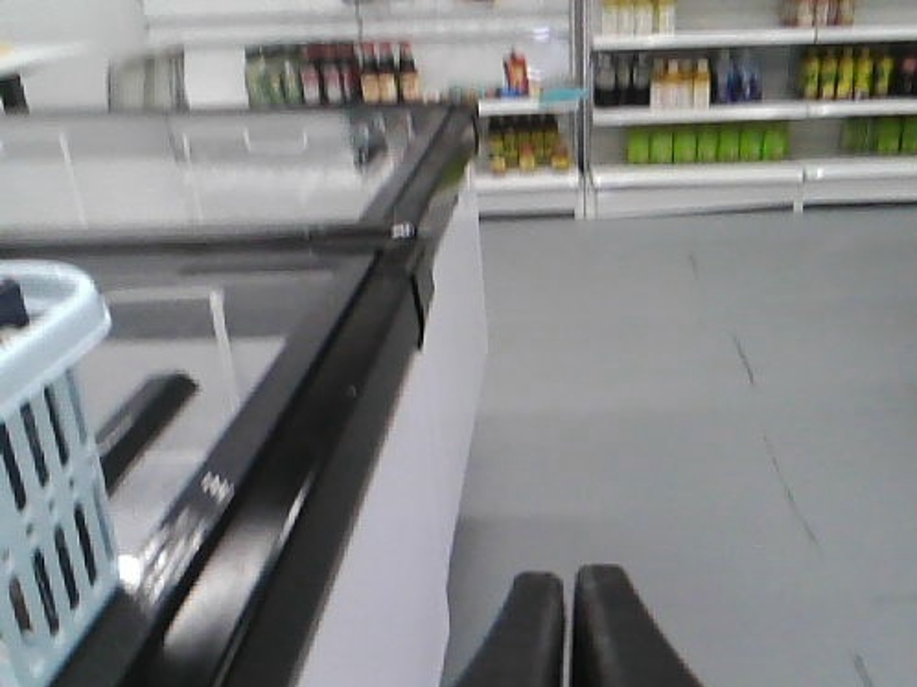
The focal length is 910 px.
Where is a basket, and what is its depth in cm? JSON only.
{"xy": [46, 461], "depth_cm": 35.5}
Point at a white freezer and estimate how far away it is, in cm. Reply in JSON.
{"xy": [396, 535], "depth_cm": 84.3}
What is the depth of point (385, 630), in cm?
77.7
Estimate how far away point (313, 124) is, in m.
1.468
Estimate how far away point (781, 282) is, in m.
3.144
